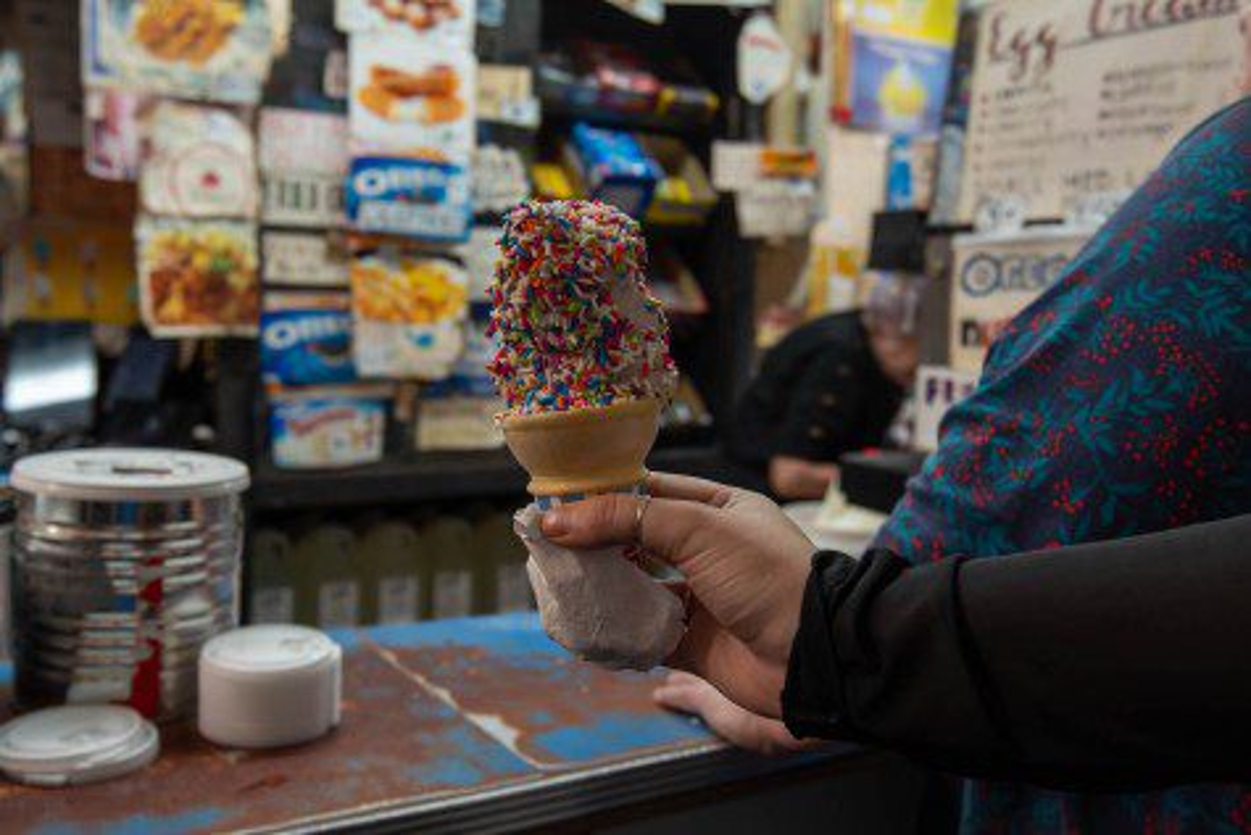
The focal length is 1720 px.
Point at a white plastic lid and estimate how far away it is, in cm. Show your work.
Location: (130, 475)
Endpoints: (14, 475), (246, 475)
Span in the image = 246 - 14 = 232 px
Real span ≈ 13.7 cm
Distance = focal length * real span / span in the image = 1720 * 13.7 / 232 = 101.6 cm
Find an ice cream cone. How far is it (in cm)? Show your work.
Location: (583, 446)
Endpoints: (514, 454), (654, 438)
Span in the image = sqrt((654 - 514)^2 + (454 - 438)^2) = 141 px
Real span ≈ 6.5 cm
Distance = focal length * real span / span in the image = 1720 * 6.5 / 141 = 79.3 cm
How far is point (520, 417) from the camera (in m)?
0.798
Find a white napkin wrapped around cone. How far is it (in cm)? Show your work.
Location: (599, 601)
Endpoints: (514, 528), (670, 654)
Span in the image = sqrt((670 - 514)^2 + (654 - 528)^2) = 201 px
Real span ≈ 9.4 cm
Distance = focal length * real span / span in the image = 1720 * 9.4 / 201 = 80.4 cm
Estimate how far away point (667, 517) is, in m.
0.784
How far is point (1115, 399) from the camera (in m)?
0.874
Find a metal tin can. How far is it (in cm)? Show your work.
Location: (122, 575)
Endpoints: (82, 701), (161, 451)
Span in the image = sqrt((161 - 82)^2 + (701 - 451)^2) = 262 px
Real span ≈ 15.3 cm
Distance = focal length * real span / span in the image = 1720 * 15.3 / 262 = 100.4 cm
